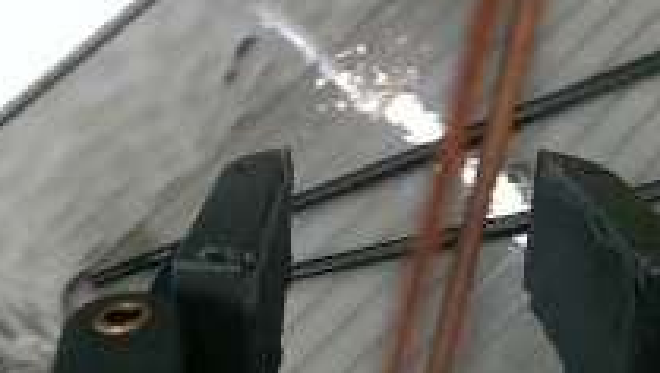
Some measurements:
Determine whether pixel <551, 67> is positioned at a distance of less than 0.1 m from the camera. no
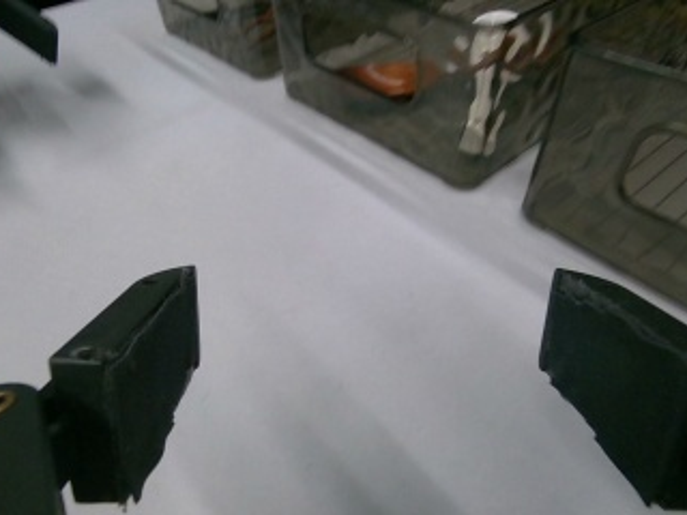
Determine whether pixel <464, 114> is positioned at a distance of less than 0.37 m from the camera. yes
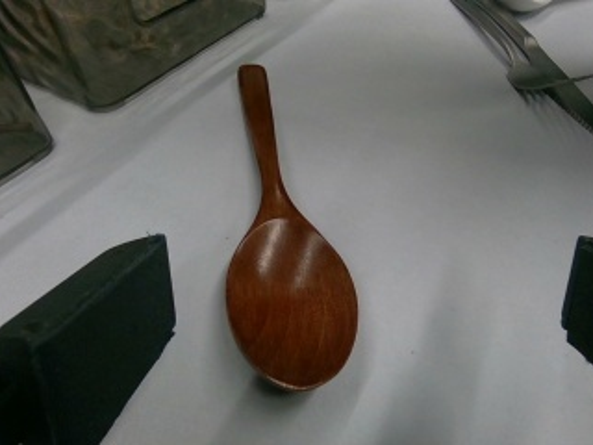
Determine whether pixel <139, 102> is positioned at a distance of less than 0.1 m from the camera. no
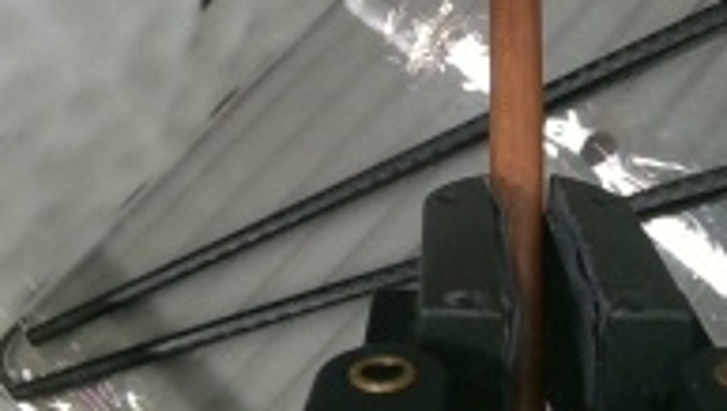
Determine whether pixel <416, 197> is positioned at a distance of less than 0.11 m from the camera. no
